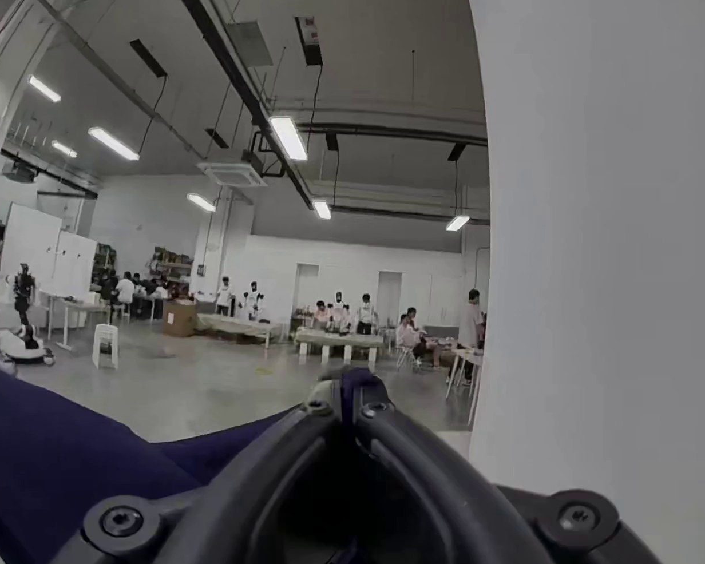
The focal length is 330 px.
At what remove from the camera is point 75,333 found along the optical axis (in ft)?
15.027

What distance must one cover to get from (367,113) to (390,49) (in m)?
1.674

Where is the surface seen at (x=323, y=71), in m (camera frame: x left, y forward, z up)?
(0.524, 4.931, 3.697)

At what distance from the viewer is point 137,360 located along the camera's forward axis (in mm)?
4288

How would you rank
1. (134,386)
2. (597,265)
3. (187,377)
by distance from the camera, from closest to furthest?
(597,265), (134,386), (187,377)

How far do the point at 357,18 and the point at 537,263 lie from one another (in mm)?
4870

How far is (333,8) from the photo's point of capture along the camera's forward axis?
355.0 centimetres

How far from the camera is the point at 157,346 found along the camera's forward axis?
5488 mm

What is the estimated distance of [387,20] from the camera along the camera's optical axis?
3729 mm

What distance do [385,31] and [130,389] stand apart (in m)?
6.009

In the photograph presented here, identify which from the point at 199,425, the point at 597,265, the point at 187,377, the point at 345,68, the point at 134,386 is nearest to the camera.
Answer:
the point at 597,265

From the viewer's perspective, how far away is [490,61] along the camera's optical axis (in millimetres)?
948

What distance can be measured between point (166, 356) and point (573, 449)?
19.133 ft

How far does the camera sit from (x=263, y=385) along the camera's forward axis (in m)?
4.526

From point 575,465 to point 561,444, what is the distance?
0.063 meters

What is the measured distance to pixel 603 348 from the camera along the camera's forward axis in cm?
43.1

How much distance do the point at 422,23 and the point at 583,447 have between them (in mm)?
5270

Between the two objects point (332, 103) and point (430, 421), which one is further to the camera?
point (332, 103)

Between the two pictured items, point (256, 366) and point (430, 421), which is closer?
point (430, 421)

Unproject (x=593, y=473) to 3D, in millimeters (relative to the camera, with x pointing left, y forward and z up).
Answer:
(-388, 379, -327)

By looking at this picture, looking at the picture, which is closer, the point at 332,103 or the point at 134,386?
the point at 134,386

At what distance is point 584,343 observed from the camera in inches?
19.11

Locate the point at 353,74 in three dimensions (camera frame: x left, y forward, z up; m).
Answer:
(-0.021, 4.983, 3.659)
